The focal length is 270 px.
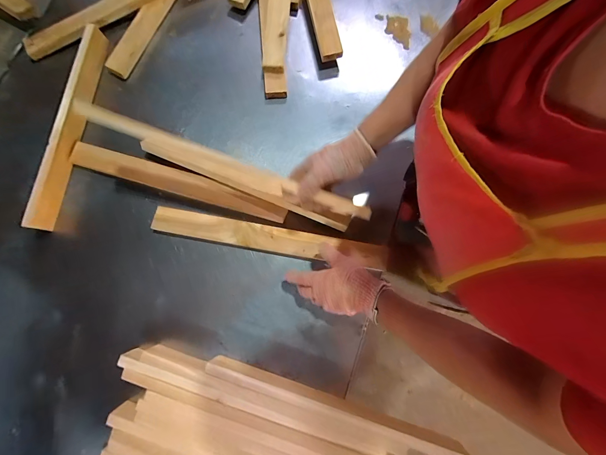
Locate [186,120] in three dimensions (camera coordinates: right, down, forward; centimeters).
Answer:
(-28.3, -25.9, 64.4)

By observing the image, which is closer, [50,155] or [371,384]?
[50,155]

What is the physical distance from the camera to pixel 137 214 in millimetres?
591

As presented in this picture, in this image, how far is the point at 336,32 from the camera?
2.116 feet

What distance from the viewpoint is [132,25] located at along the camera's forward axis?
0.67 meters

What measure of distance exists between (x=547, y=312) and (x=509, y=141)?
0.413 feet

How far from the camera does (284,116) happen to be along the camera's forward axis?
0.64 m

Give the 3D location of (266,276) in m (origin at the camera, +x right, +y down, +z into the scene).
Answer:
(-0.077, 0.105, 0.564)

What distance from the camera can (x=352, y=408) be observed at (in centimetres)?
48.3

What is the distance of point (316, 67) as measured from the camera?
0.66 meters

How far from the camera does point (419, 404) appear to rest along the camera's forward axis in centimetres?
117.9

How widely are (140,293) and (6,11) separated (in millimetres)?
821

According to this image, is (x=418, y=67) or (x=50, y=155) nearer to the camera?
(x=418, y=67)

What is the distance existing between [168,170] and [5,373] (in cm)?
51.7

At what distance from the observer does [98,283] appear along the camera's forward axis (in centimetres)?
54.3

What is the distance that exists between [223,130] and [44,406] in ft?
2.23

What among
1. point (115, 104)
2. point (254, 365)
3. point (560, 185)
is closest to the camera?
point (560, 185)

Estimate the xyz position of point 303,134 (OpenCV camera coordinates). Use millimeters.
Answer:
(1, -221, 633)

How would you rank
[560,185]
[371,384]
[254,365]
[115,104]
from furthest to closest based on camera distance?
[371,384]
[115,104]
[254,365]
[560,185]

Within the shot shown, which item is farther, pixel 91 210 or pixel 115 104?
pixel 115 104

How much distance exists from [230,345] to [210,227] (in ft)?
0.79

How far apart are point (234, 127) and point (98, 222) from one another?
365 millimetres

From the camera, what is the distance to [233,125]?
2.090 ft
